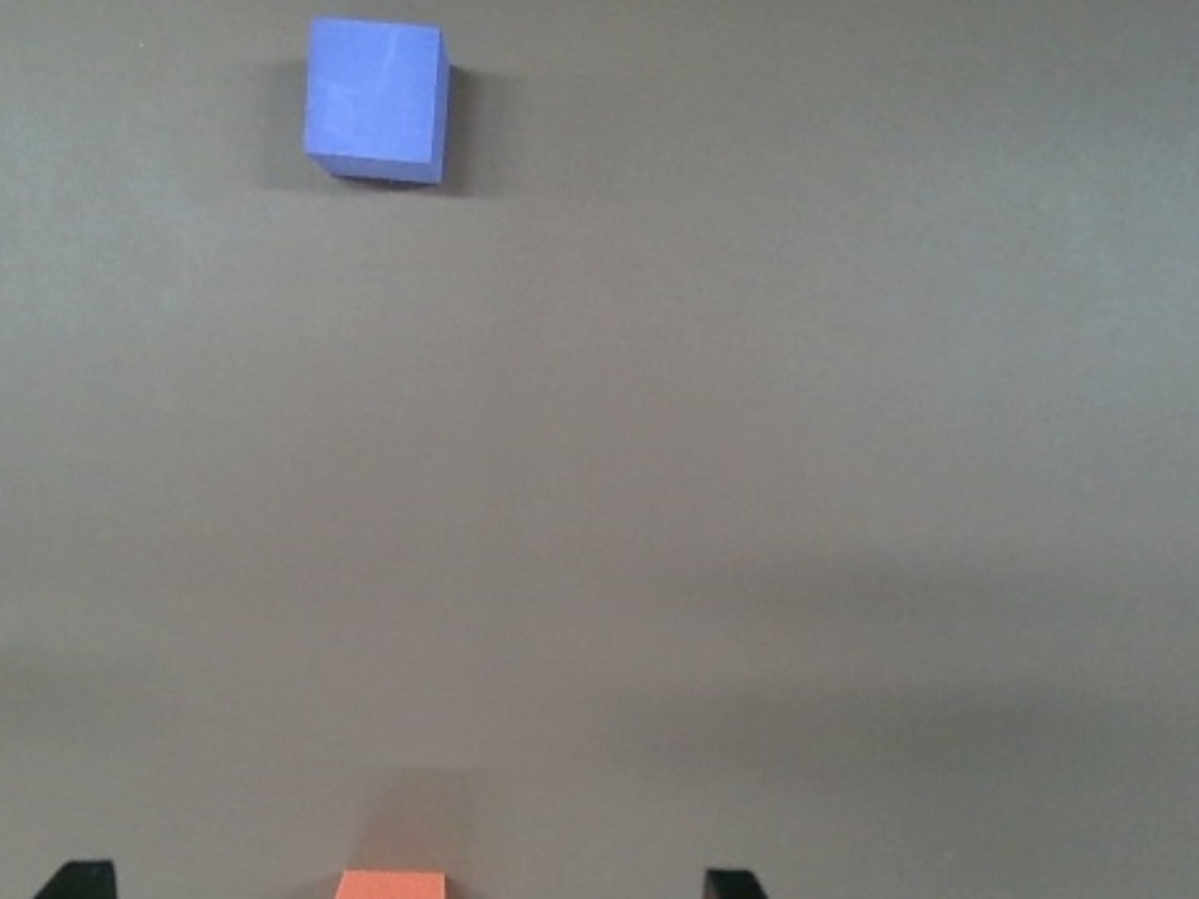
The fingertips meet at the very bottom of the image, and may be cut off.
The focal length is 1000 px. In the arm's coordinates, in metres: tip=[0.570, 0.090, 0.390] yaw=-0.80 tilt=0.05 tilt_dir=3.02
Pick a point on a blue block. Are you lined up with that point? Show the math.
Blue block: pixel (378, 78)
Going straight down, the gripper lands at: (486, 526)
Gap right in the image ≈ -0.045 m
Gap up in the image ≈ 0.216 m
Image right, in the arm's axes = (cos(yaw), sin(yaw)) = (cos(-0.80), sin(-0.80)) = (0.697, -0.717)
Image up, in the arm's axes = (-sin(yaw), cos(yaw)) = (0.717, 0.697)
Move = gap right × image right + gap up × image up = -0.045 × (0.697, -0.717) + 0.216 × (0.717, 0.697) = (0.124, 0.183) m
Goal = tip + move = (0.570, 0.090) + (0.124, 0.183) = (0.694, 0.273) m
Length of the move = √(0.124² + 0.183²) = 0.221 m
Lined up (within 0.02 m)? 0.221 ≥ 0.02, so no
